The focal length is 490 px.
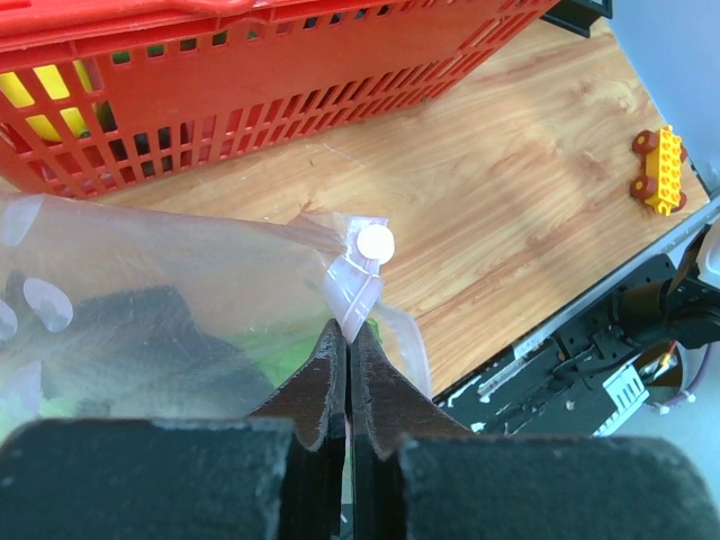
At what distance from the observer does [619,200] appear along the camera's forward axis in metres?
0.575

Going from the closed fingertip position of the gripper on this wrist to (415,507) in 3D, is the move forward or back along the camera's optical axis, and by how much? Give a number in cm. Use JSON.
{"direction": "back", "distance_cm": 11.6}

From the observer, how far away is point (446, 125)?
0.511 meters

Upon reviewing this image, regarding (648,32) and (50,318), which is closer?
(50,318)

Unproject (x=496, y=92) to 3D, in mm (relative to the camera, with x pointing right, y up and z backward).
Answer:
(153, 198, -547)

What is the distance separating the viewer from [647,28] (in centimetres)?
66.0

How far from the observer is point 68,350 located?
25.2cm

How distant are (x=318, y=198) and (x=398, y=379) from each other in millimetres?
355

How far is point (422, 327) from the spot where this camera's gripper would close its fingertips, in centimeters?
30.5

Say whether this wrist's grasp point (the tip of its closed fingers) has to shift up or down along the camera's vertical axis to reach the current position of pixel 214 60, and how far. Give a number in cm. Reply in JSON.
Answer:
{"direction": "up", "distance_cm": 12.5}

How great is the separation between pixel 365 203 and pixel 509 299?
17.4cm

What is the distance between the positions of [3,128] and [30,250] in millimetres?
63

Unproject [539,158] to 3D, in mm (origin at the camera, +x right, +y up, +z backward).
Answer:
(201, 125, -547)

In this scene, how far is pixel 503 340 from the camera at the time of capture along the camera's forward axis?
18.67 inches

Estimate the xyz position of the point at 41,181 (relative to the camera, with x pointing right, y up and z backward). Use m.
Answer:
(-0.197, 0.055, -0.296)

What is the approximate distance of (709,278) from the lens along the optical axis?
15.59 inches

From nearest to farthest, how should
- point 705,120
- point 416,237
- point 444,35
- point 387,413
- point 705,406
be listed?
point 387,413 < point 444,35 < point 416,237 < point 705,406 < point 705,120

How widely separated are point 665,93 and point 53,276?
773 mm

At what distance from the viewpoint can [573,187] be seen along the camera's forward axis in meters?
0.554

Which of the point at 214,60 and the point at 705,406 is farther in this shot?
the point at 705,406

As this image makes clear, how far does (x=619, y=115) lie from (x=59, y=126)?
616mm

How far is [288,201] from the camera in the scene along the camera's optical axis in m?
0.430

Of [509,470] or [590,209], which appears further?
[590,209]

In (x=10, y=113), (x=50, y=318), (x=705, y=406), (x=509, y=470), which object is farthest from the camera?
(x=705, y=406)

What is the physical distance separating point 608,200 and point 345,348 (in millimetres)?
543

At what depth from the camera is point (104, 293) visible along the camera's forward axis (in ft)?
0.817

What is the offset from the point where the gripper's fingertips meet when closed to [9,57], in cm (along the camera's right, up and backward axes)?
(-12.6, 9.7, -2.7)
